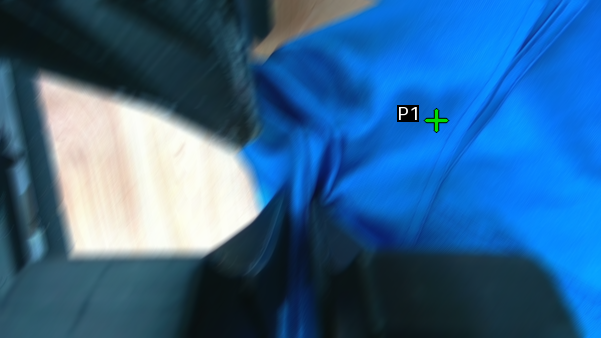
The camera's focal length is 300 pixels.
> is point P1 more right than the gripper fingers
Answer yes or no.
yes
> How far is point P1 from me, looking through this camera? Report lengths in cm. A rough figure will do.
Roughly 14 cm.
